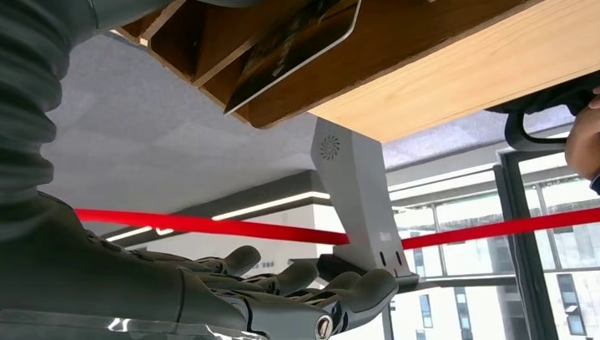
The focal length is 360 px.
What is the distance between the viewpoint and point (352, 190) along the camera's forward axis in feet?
4.25

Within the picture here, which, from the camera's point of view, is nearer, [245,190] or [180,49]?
[180,49]

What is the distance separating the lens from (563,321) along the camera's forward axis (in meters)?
3.25

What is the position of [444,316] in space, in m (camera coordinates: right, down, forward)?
(1.583, 1.602, 3.889)

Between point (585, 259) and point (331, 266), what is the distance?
3.25 meters

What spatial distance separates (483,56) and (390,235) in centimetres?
100.4

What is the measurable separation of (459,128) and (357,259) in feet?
6.93

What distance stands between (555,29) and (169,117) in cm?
221.8

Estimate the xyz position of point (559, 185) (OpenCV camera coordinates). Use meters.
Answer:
(2.668, 0.164, 3.694)

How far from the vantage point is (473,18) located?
113mm

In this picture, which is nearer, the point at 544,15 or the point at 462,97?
the point at 544,15

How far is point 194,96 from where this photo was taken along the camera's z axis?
2.06m

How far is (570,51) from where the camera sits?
1.307 ft

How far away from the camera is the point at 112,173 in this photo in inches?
126.82

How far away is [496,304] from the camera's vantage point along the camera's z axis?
11.831 ft

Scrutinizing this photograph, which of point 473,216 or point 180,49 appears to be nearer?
point 180,49

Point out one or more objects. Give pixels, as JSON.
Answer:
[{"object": "card", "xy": [301, 36]}]

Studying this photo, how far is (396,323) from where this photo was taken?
4.17 m
